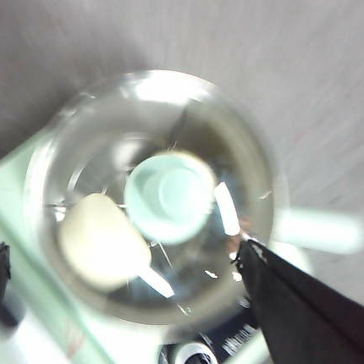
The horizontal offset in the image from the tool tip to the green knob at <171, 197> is 2.1 cm to the right.
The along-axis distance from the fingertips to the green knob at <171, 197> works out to 6.4 cm.
